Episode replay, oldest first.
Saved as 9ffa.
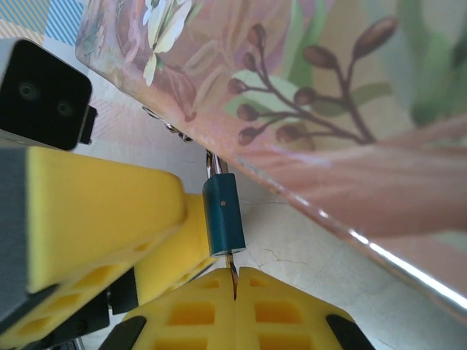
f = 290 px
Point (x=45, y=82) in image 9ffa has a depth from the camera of 5.3 inches.
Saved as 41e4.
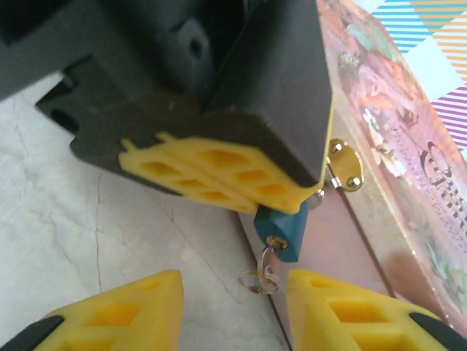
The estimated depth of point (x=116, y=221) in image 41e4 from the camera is 5.7 inches.
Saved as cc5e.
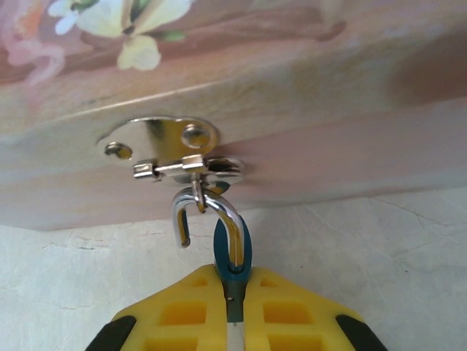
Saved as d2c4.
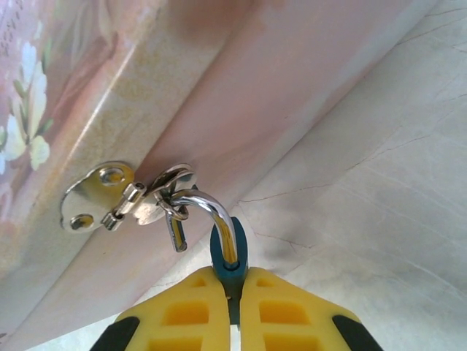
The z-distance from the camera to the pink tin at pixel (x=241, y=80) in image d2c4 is 2.6 inches.
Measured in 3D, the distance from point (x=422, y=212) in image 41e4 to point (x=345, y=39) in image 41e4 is 4.4 inches.
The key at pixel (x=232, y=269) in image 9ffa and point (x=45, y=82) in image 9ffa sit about 4.9 inches from each other.
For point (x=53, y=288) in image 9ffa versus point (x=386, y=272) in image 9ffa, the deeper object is point (x=386, y=272) in image 9ffa.
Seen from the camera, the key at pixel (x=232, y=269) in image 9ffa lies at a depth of 3.5 inches.
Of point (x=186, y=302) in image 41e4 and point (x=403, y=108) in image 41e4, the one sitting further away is point (x=403, y=108) in image 41e4.
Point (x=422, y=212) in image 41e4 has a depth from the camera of 5.4 inches.
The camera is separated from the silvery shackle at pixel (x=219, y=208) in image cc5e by 2.9 inches.
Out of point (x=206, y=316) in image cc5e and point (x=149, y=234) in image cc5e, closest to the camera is point (x=206, y=316) in image cc5e.
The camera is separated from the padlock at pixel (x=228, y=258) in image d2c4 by 3.2 inches.
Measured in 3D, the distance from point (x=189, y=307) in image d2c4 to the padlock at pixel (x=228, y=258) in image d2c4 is 0.7 inches.
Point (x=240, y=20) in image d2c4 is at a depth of 2.0 inches.
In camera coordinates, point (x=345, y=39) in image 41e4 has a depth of 7.0 inches.
